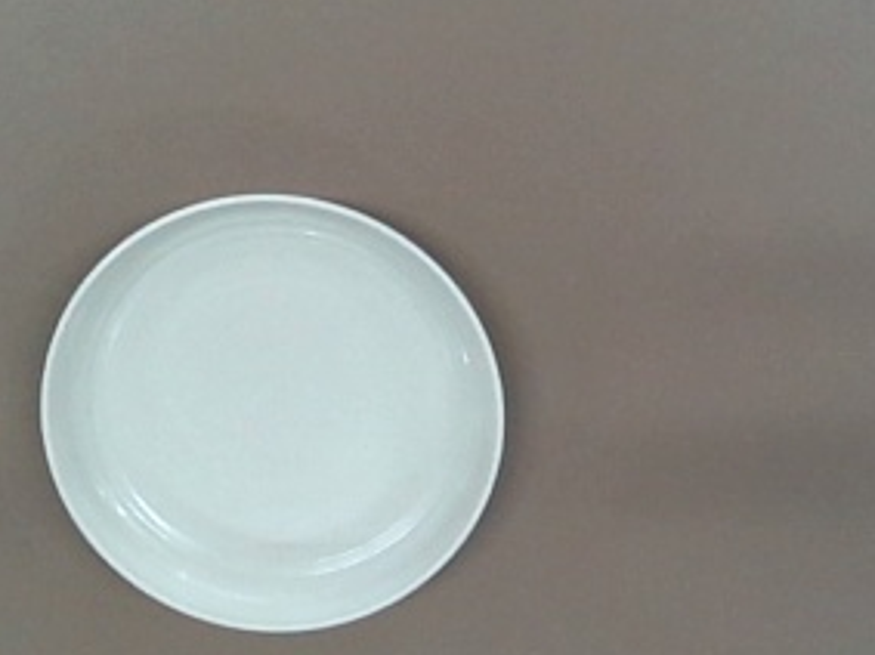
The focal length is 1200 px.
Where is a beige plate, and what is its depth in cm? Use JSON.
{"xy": [276, 412], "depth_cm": 53.5}
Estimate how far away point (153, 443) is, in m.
0.538
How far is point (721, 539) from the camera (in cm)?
55.8
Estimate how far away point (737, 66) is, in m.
0.504
